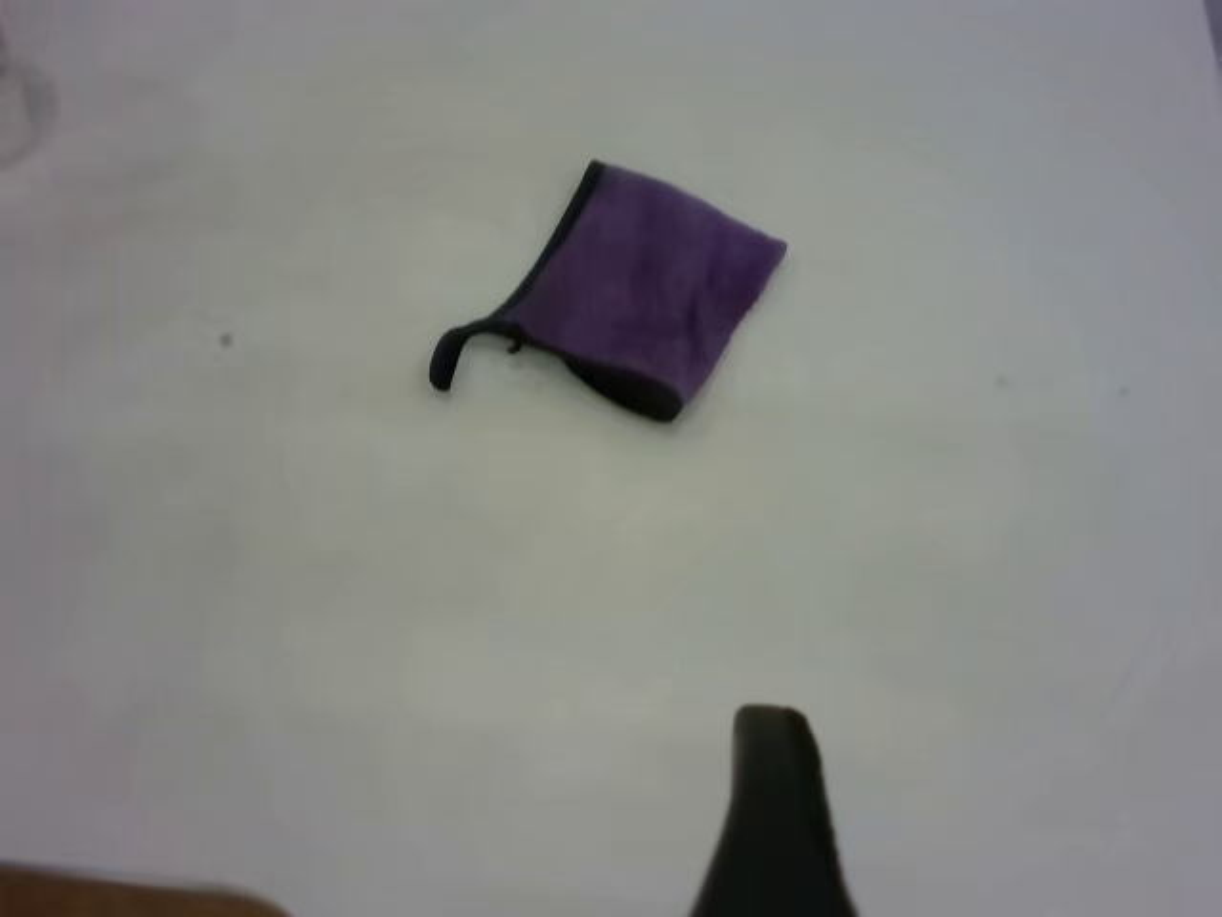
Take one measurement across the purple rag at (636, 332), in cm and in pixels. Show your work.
Real size ≈ 10.3 cm
Edge pixels: (536, 268), (706, 377)
Size in pixels = √((706 - 536)² + (377 - 268)²) = 202 px
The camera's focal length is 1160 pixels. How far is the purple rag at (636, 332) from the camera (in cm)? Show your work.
Depth = focal length · real size / size in pixels = 1160 · 10.3 / 202 = 59.1 cm
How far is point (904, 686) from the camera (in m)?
0.489
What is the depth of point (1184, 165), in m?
0.639
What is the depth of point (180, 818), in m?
0.455
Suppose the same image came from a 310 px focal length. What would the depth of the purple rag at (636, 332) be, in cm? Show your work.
Depth = focal length · real size / size in pixels = 310 · 10.3 / 202 = 15.8 cm
